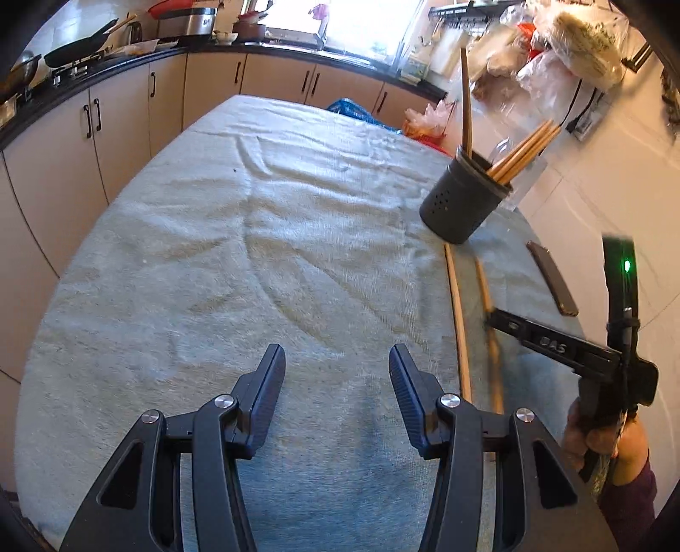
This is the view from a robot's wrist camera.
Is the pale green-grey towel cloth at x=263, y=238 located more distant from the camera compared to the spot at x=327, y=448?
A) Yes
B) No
A
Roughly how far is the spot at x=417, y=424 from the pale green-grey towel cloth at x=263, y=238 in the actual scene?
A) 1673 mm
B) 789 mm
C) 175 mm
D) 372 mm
C
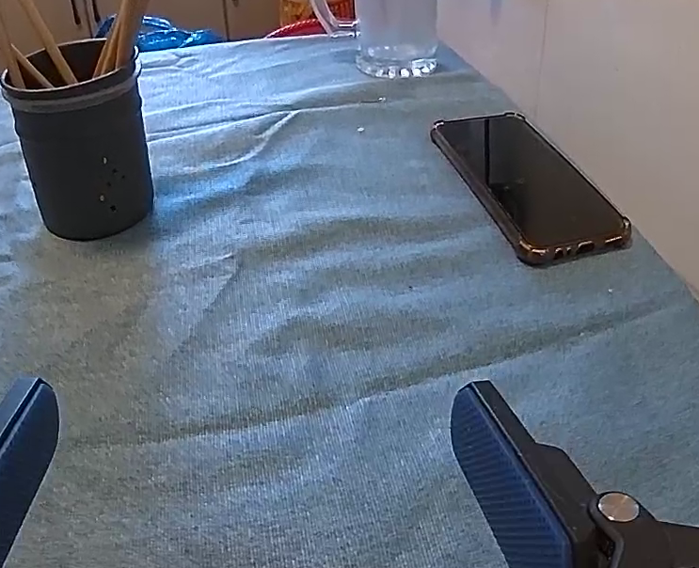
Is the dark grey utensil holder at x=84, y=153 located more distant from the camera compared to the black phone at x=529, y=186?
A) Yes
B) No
B
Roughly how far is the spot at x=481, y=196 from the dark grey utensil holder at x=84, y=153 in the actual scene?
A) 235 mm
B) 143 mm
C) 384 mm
A
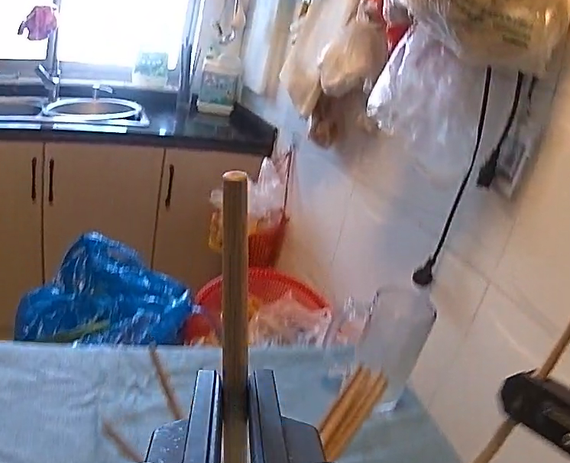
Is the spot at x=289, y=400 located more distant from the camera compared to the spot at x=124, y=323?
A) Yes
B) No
B
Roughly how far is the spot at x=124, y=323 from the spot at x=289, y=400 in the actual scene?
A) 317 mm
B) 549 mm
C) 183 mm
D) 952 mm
A
